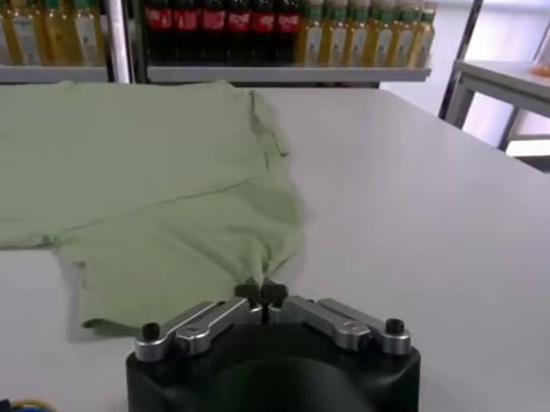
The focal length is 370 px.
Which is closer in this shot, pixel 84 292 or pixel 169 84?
pixel 84 292

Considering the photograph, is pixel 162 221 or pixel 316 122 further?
pixel 316 122

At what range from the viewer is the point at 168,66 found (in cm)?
100.7

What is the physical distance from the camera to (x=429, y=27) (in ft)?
3.83

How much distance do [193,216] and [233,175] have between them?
0.08 m

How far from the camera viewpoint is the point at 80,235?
260 millimetres

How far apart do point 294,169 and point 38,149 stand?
0.875ft

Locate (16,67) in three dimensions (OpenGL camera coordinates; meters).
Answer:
(-0.663, 0.354, -0.907)

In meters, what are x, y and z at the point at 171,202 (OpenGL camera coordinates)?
(-0.087, 0.003, -0.308)

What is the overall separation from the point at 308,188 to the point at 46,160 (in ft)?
0.85

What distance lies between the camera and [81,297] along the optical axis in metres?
0.21

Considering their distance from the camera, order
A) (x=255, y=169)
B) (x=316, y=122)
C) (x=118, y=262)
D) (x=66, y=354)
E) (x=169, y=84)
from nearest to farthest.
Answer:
(x=66, y=354)
(x=118, y=262)
(x=255, y=169)
(x=316, y=122)
(x=169, y=84)

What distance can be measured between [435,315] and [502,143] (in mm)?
2556

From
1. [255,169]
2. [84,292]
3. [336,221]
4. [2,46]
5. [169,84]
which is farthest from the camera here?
[169,84]

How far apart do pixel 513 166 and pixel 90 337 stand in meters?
0.46

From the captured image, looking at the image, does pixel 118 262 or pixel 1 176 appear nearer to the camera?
pixel 118 262

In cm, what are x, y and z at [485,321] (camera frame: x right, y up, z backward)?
(12.6, -7.0, -23.0)

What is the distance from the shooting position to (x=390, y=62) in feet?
3.90

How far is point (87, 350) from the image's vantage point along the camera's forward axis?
0.609 feet

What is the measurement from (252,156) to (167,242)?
0.17 metres

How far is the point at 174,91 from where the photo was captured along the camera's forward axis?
0.57 metres

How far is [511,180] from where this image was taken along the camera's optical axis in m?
0.40

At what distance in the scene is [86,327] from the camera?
0.20 metres
